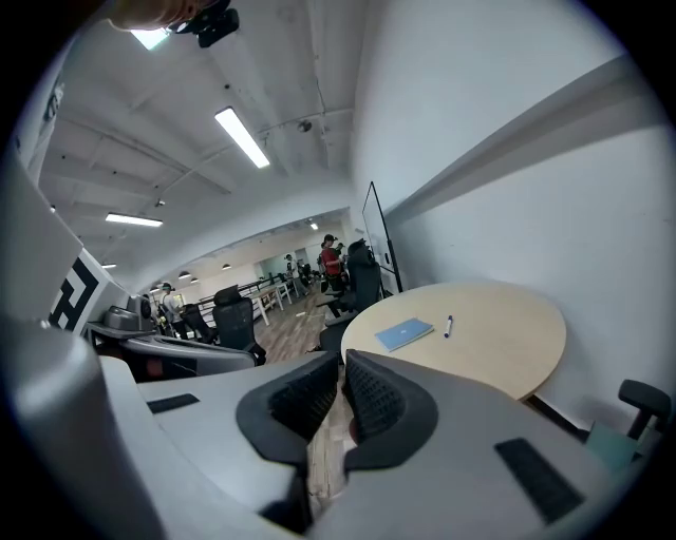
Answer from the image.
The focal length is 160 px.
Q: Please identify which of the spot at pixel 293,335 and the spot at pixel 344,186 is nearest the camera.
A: spot at pixel 293,335
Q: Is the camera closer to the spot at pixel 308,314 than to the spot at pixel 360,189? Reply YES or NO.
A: NO
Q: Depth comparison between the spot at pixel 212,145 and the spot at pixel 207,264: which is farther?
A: spot at pixel 207,264
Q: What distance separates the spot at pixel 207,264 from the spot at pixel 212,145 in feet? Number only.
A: 14.3
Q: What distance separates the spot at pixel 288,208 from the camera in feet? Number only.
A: 11.3
